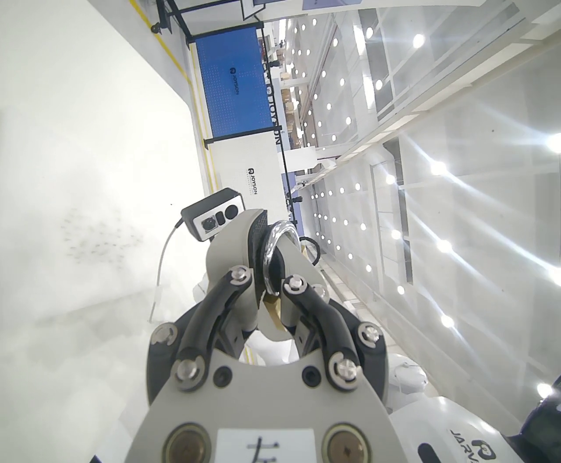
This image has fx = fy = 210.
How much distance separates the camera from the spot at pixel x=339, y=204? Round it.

approx. 23 feet

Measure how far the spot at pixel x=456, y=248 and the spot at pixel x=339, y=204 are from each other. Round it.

approx. 12 feet

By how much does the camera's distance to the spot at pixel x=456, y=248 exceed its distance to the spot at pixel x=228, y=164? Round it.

approx. 2 feet

